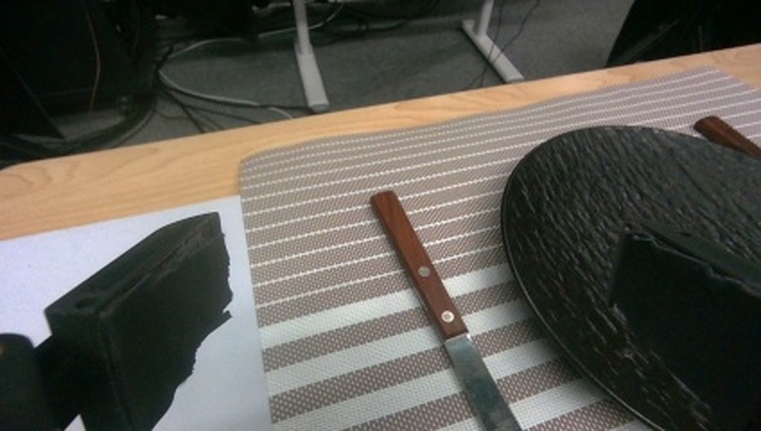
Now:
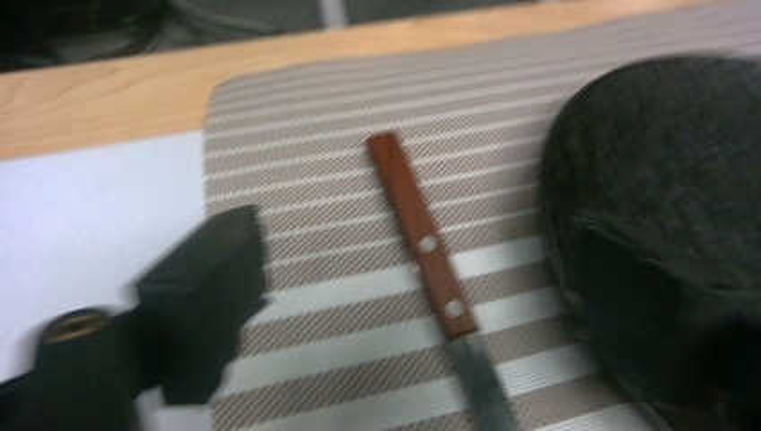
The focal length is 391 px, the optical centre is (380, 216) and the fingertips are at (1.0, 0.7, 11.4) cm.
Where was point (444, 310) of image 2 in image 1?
[440, 318]
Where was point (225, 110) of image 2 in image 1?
[254, 178]
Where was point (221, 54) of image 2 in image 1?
[242, 135]
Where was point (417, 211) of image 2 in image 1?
[415, 246]
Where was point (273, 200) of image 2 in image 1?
[301, 245]
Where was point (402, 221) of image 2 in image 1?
[403, 257]
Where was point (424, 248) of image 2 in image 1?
[422, 274]
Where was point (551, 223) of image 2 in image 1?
[511, 253]
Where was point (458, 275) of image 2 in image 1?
[449, 294]
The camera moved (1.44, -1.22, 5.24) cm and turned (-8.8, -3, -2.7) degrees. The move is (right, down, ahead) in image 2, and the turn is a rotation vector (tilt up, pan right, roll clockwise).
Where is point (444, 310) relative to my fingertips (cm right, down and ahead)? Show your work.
Same point in image 1: (440, 318)
Lens distortion: small
With the camera's turn undone = (440, 318) rotated by (8.8, 3, 2.7) degrees = (456, 260)
Parallax in y = 260 − 310 = -50 px
Pixels from centre = 260 − 216 = 44 px
Depth = (focal length × move down − pixels from centre × move ahead) ÷ parallax = (391 × (-1.22) − 44 × 5.24) ÷ (-50) = (-477.02 − 230.56) ÷ (-50) = -707.58 ÷ (-50) = 14.2 cm
Right of the camera = (x − centre x) × depth ÷ focal length = (444 − 380) × 14.2 ÷ 391 = 2.3 cm
Down from the camera = (y − centre y) × depth ÷ focal length = (310 − 216) × 14.2 ÷ 391 = 3.4 cm
From the fingertips = (right, down, depth) − fingertips = (2.3, 3.4, 14.2) − (1.0, 0.7, 11.4) = (1.3, 2.7, 2.8) cm
Between the fingers? no
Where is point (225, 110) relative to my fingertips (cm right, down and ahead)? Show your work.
Same point in image 1: (254, 178)
Lens distortion: small
With the camera's turn undone = (254, 178) rotated by (8.8, 3, 2.7) degrees = (276, 111)
Parallax in x = 276 − 225 = 51 px
Pixels from centre = 276 − 380 = -104 px
Depth = (focal length × move right − pixels from centre × move ahead) ÷ parallax = (391 × 1.44 − (-104) × 5.24) ÷ 51 = (563.04 − (-544.96)) ÷ 51 = 1108 ÷ 51 = 21.7 cm
Right of the camera = (x − centre x) × depth ÷ focal length = (225 − 380) × 21.7 ÷ 391 = -8.6 cm
Down from the camera = (y − centre y) × depth ÷ focal length = (110 − 216) × 21.7 ÷ 391 = -5.9 cm
From the fingertips = (right, down, depth) − fingertips = (-8.6, -5.9, 21.7) − (1.0, 0.7, 11.4) = (-9.6, -6.6, 10.3) cm
Between the fingers? no
